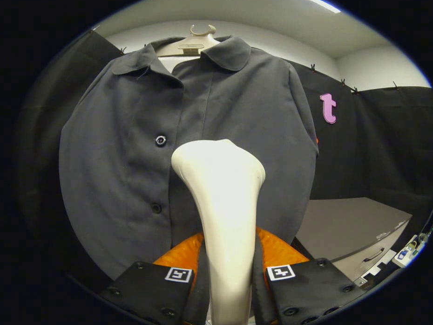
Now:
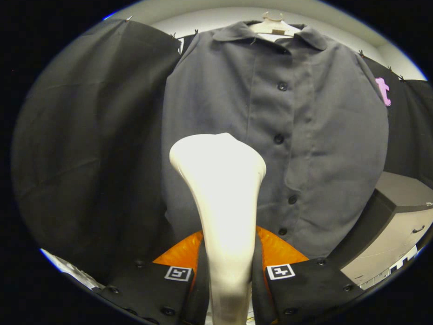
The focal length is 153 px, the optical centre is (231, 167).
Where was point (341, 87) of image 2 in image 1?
[249, 128]
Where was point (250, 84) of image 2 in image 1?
[126, 138]
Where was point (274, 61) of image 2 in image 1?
[162, 100]
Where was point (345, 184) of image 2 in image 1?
hidden
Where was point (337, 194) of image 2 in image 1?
hidden
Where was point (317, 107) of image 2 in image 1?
hidden
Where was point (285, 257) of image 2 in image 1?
on the gripper
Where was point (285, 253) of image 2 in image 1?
on the gripper
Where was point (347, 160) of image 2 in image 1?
hidden
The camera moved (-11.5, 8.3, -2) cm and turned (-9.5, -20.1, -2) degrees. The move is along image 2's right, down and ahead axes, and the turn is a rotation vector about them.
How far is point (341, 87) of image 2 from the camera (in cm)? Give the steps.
Same point in image 1: (249, 128)
Lens distortion: too large to triangulate
Estimated depth: about 19.6 cm
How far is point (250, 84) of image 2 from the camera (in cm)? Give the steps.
Same point in image 1: (126, 138)
Lens distortion: too large to triangulate
Estimated depth: about 23.4 cm
